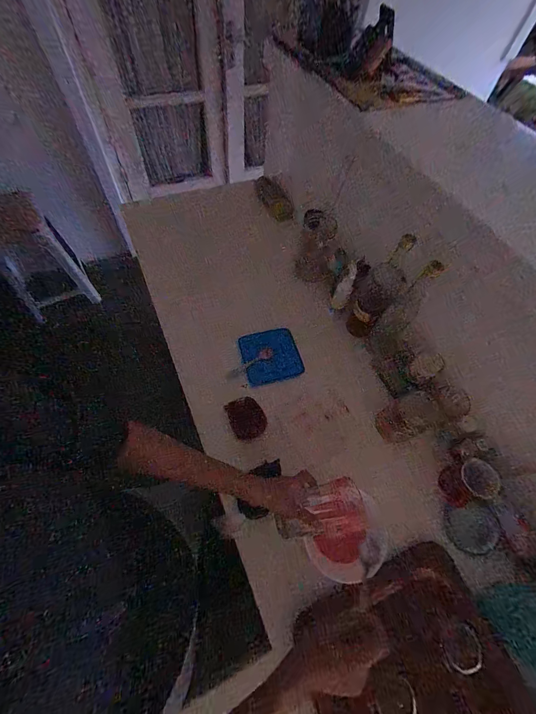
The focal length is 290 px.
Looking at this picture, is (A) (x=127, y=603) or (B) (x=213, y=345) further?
(B) (x=213, y=345)

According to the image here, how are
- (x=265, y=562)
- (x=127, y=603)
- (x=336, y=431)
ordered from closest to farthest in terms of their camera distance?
1. (x=127, y=603)
2. (x=265, y=562)
3. (x=336, y=431)

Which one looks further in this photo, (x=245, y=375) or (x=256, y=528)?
(x=245, y=375)

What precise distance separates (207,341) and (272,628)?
534 mm

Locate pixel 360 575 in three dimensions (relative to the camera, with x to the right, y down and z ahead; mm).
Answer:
(151, 356, 481)

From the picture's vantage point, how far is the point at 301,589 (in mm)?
491

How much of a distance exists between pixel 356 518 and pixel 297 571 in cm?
13.3

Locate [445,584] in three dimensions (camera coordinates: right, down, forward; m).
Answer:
(0.309, 0.396, 0.514)

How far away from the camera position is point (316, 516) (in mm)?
531

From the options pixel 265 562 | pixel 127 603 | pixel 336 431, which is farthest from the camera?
pixel 336 431

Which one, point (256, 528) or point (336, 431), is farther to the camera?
point (336, 431)

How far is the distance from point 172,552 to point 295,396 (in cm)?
39.6

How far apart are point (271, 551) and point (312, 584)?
8.1 centimetres

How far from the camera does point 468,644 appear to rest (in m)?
0.456

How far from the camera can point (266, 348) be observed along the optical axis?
71.7 cm

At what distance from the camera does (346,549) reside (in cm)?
49.7

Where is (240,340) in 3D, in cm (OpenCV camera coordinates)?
(-6.6, -4.0, 70.9)

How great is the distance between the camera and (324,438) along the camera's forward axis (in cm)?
68.2

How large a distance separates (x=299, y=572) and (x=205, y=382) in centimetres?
41.5

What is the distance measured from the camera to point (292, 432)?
2.246 ft

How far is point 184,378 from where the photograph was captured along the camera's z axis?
0.690 meters

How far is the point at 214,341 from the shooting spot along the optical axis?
2.268 feet

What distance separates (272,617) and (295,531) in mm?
124
